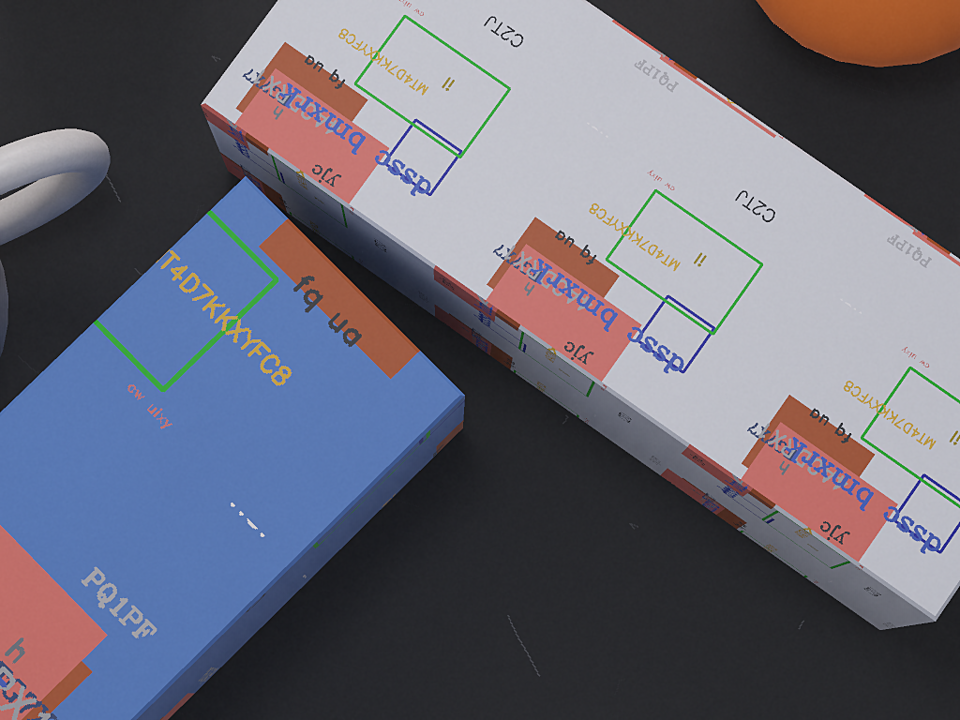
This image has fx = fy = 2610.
Camera distance of the point at [262, 288], in centimeters? Roughly is fine.
Answer:
Around 58 cm.
What's the camera's distance to the point at [123, 222], in centimeters? Roughly is fine.
Answer:
Approximately 65 cm.
Estimate the camera's range to the point at [934, 618]. (in centimeters) Roughly is fine.
Answer:
The point at [934, 618] sits about 57 cm away.
how far is the point at [298, 451] from the point at [842, 262] in real life
(in centimeters) Roughly is fine.
Answer:
It comes to 13 cm.
How far is the point at [560, 189] from me, looking through this camera, in centimeters? Roughly is fine.
Answer:
58 cm.
Estimate depth: the point at [298, 451]. (in centimeters) Roughly is fine.
Answer:
57 cm from the camera.
At what distance from the camera does the point at [568, 228] appear, in centimeters? Roughly is fine.
Answer:
Looks like 58 cm.
